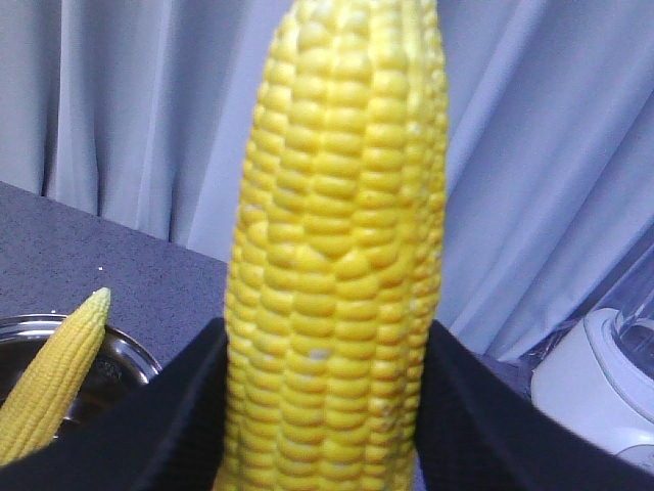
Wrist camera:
Say the depth of the point at (639, 188). In metres, please.
Answer:
0.634 meters.
Say the depth of the point at (615, 451). In metres, please.
Answer:
0.535 meters.
Say the depth of the point at (19, 109). In metres, please.
Answer:
0.731 meters.
Say the depth of the point at (261, 410). In metres, please.
Answer:
0.077 meters.
Say the depth of the point at (335, 70). In metres, please.
Answer:
0.086 meters.
Say the depth of the point at (199, 404). In metres, please.
Answer:
0.083 meters.
